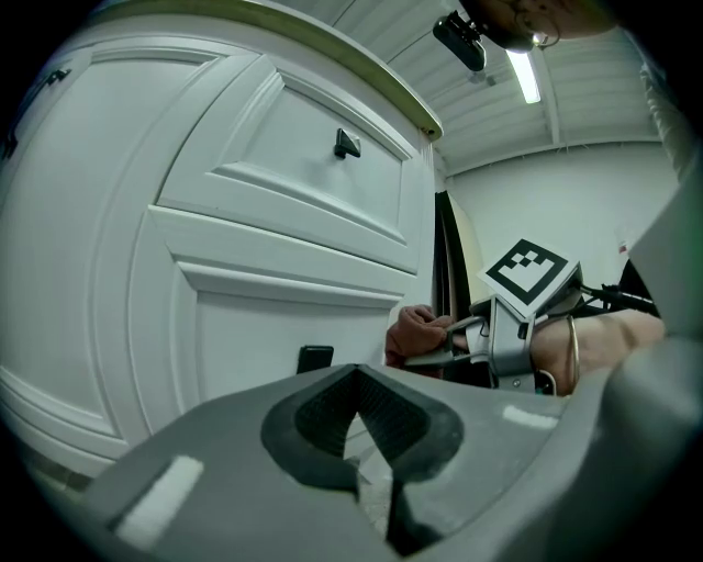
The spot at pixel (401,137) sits 21.6cm from the camera.
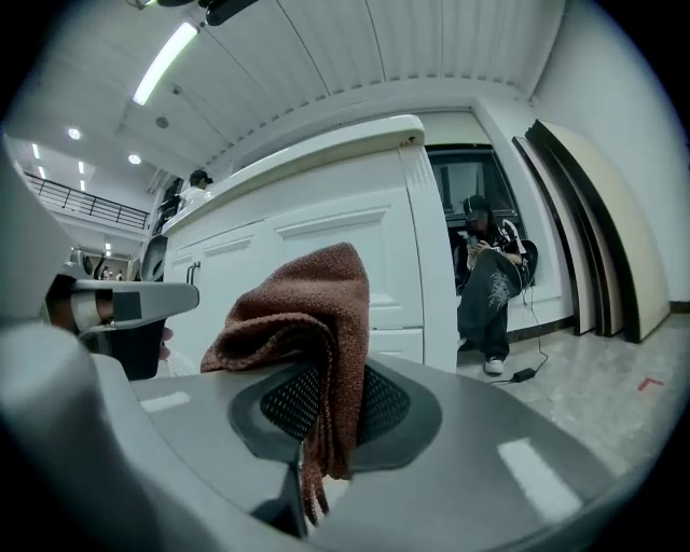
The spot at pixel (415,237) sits 23.7cm from the camera.
